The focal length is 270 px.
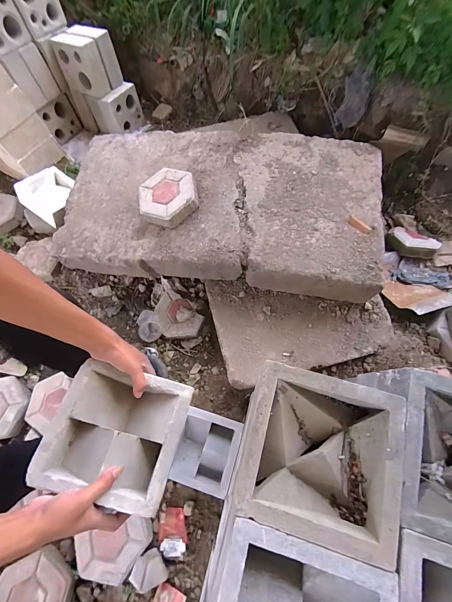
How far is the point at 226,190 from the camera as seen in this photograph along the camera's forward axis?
96.2 cm

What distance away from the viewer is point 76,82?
129.5 cm

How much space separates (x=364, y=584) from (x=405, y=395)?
228mm

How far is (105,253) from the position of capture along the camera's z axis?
3.254 ft

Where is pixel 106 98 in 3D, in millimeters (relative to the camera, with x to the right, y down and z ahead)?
(-571, -969, 1312)

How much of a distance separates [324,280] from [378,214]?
0.32 metres

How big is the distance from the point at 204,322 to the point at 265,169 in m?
0.62

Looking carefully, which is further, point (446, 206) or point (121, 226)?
point (446, 206)

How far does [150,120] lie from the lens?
5.108 ft

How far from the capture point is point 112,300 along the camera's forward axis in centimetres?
110.3

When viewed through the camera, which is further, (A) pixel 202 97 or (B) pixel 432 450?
(A) pixel 202 97

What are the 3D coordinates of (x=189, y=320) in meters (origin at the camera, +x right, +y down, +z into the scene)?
(-0.138, 0.076, 1.047)

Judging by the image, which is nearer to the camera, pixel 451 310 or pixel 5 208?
pixel 451 310

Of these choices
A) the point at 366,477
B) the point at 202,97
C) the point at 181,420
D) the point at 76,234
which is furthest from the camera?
the point at 202,97

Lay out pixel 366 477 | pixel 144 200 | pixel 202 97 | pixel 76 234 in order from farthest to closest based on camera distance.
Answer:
1. pixel 202 97
2. pixel 76 234
3. pixel 144 200
4. pixel 366 477

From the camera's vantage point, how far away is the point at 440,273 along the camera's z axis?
3.736 feet

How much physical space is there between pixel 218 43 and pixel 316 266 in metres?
1.21

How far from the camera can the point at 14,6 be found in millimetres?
1063

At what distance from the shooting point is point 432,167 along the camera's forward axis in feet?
4.11

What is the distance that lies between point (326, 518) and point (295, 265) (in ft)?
2.06

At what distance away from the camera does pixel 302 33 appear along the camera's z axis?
1.19m

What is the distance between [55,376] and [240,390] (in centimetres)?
64.5

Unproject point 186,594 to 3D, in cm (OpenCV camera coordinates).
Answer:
(-10.8, 81.2, 75.6)
